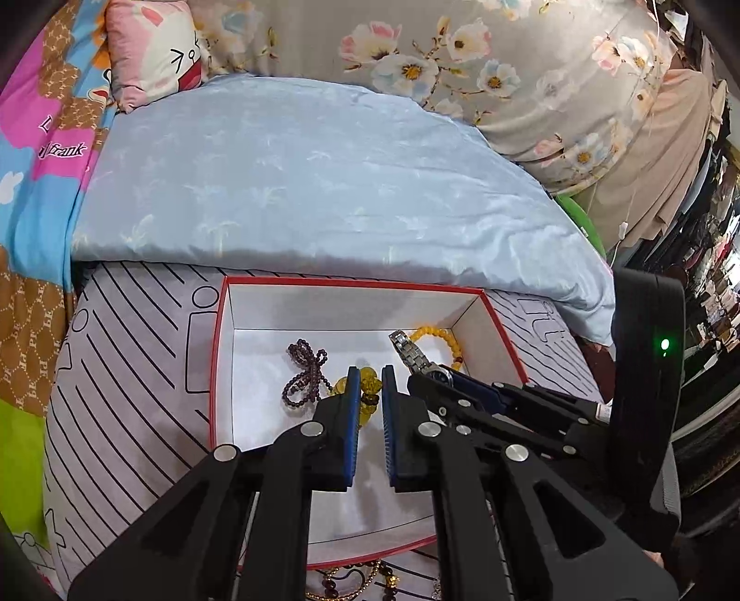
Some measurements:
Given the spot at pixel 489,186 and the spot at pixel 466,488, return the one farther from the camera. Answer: the spot at pixel 489,186
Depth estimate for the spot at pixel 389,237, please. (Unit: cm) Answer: roughly 31.5 centimeters
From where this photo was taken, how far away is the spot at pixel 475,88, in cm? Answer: roughly 76.8 centimeters
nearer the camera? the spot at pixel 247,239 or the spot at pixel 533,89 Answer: the spot at pixel 247,239
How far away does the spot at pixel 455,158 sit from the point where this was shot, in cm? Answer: roughly 65.8 centimeters
